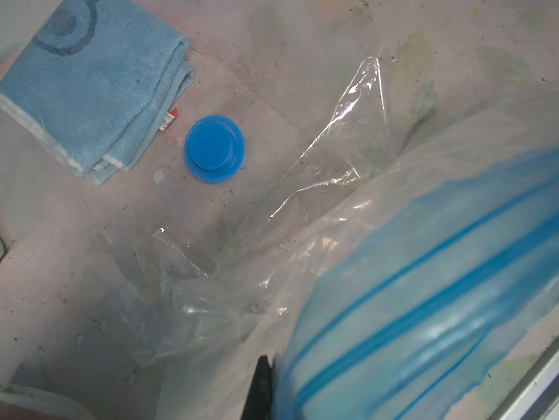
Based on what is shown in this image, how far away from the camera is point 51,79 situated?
19.4 centimetres

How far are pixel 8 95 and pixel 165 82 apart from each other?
0.125 metres

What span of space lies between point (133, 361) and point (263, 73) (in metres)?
0.251

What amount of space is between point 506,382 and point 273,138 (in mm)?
243

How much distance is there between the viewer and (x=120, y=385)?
0.172 m

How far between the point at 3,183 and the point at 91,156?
0.339 ft

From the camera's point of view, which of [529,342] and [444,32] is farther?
[444,32]

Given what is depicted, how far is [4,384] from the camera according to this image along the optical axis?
0.176 meters

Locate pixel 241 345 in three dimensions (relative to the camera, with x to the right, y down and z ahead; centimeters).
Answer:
(-2.9, 9.8, 17.4)

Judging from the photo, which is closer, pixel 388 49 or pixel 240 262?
pixel 240 262

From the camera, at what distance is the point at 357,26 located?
22.2 centimetres

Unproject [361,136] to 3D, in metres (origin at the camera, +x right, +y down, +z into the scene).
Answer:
(0.067, -0.056, 0.202)

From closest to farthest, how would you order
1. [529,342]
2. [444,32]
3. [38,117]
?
1. [529,342]
2. [38,117]
3. [444,32]

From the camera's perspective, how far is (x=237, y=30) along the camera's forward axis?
22.7cm

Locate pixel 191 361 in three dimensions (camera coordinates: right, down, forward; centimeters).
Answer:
(-6.8, 10.9, 17.3)

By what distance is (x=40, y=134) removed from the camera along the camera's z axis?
0.189 metres

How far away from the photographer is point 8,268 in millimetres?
195

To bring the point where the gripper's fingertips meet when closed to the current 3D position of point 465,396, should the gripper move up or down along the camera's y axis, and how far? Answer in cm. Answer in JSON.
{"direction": "down", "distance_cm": 6.7}

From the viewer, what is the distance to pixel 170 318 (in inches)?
7.09

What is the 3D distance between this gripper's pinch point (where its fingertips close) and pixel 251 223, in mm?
112

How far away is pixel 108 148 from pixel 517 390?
1.153 ft

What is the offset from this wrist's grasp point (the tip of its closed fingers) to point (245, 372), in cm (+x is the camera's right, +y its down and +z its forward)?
(-2.2, 5.9, 7.8)

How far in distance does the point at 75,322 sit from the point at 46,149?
0.149 meters

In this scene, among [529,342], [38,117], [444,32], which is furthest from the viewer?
[444,32]

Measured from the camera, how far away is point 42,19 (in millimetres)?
243

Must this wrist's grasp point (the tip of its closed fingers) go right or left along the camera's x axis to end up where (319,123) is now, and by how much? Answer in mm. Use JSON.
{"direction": "right", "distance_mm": 37}

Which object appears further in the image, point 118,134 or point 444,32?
point 444,32
